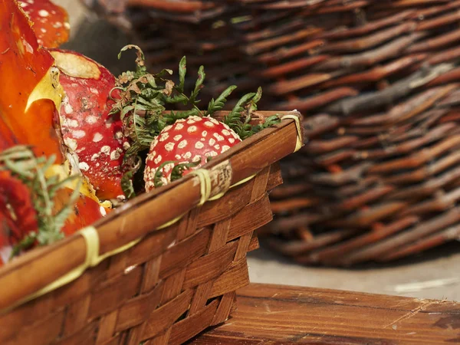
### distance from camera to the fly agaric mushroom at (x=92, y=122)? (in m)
0.564 metres

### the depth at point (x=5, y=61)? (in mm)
471 millimetres

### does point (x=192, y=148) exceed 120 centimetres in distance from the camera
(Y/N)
N

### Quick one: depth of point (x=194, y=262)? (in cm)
48.4 centimetres

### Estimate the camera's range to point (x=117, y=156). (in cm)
57.5 centimetres

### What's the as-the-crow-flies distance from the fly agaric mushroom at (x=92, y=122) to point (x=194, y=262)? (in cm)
12.2 centimetres

